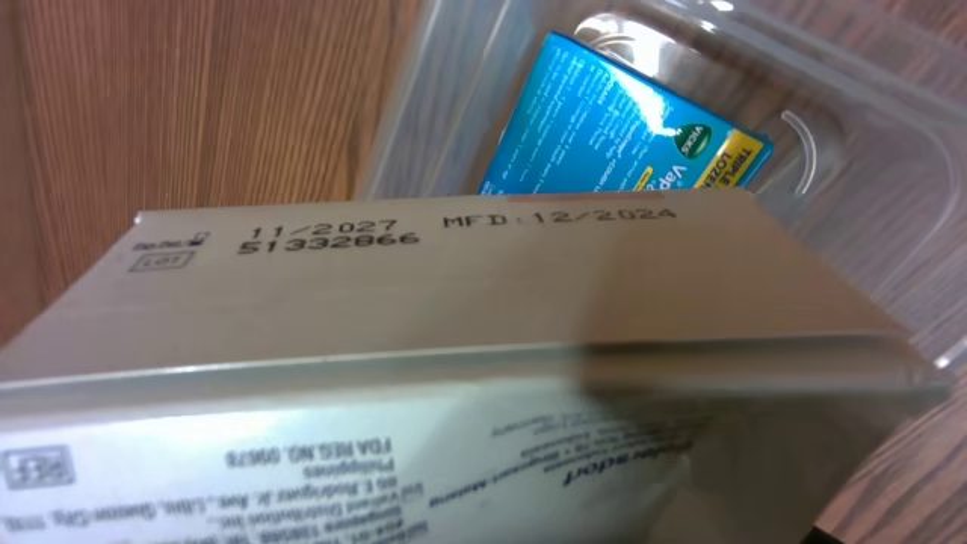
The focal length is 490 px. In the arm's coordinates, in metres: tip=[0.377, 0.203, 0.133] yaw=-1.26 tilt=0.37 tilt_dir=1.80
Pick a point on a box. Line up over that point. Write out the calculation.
Box: pixel (472, 369)
Going straight down, the gripper lands at: (598, 233)
Error right in the picture ~ 0.010 m (measured in the arm's xy plane; from this camera angle, the point appears left of the landing spot)
Error up in the picture ~ 0.039 m (measured in the arm's xy plane; from this camera angle, the point appears below the landing spot)
Picture right, in the arm's axes = (cos(yaw), sin(yaw)) = (cos(-1.26), sin(-1.26)) = (0.306, -0.952)
Picture up, in the arm's axes = (-sin(yaw), cos(yaw)) = (0.952, 0.306)
Move = error right * picture right + error up * picture up = 0.010 * (0.306, -0.952) + 0.039 * (0.952, 0.306) = (0.040, 0.002) m
Goal = tip + move = (0.377, 0.203) + (0.040, 0.002) = (0.417, 0.205) m
Distance to move = sqrt(0.040**2 + 0.002**2) = 0.040 m
Lined up before moving (within 0.02 m)? 0.040 >= 0.02, so no
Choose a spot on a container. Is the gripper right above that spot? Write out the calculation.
Container: pixel (813, 70)
Going straight down, the gripper lands at: (598, 233)
Error right in the picture ~ 0.067 m
Error up in the picture ~ 0.069 m
Picture right, in the arm's axes = (cos(yaw), sin(yaw)) = (cos(-1.26), sin(-1.26)) = (0.306, -0.952)
Picture up, in the arm's axes = (-sin(yaw), cos(yaw)) = (0.952, 0.306)
Move = error right * picture right + error up * picture up = 0.067 * (0.306, -0.952) + 0.069 * (0.952, 0.306) = (0.086, -0.043) m
Goal = tip + move = (0.377, 0.203) + (0.086, -0.043) = (0.463, 0.160) m
Distance to move = sqrt(0.086**2 + (-0.043)**2) = 0.096 m
Lined up (within 0.02 m)? 0.096 >= 0.02, so no
